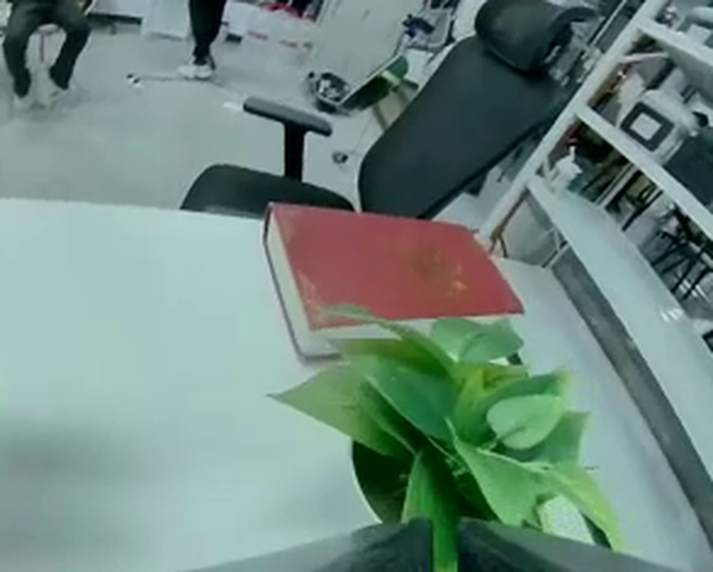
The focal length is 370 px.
(1) Which one's nearer, the surface at <264, 534> or the surface at <680, 461>? Answer in a sentence.
Solution: Between the surface at <264, 534> and the surface at <680, 461>, the one closer to the camera is the surface at <264, 534>.
(2) Which one's nearer, the surface at <368, 278> or the surface at <655, 529>? Answer in a sentence.
Solution: Between the surface at <368, 278> and the surface at <655, 529>, the one closer to the camera is the surface at <368, 278>.
(3) Which one's nearer, the surface at <636, 74> or the surface at <504, 251>? Answer in a sentence.
Solution: Between the surface at <636, 74> and the surface at <504, 251>, the one closer to the camera is the surface at <504, 251>.
(4) Next, the distance between the surface at <264, 534> and the surface at <655, 529>. Answer in a sentence.
Solution: A string stretched from the surface at <264, 534> to the surface at <655, 529> would measure 159.1 centimeters.
